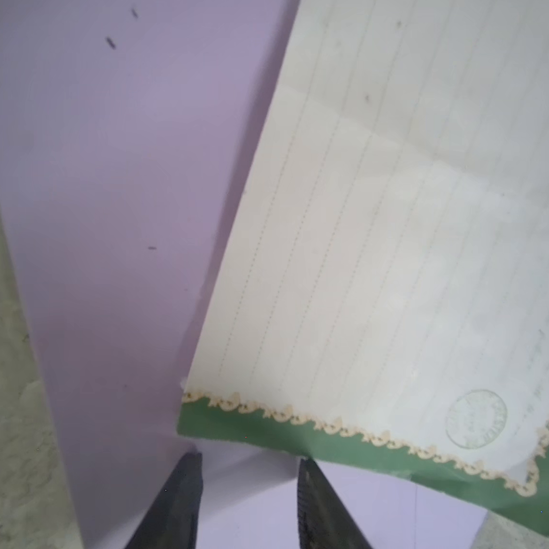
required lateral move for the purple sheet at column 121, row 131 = left
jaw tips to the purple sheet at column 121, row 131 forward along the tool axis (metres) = 0.020
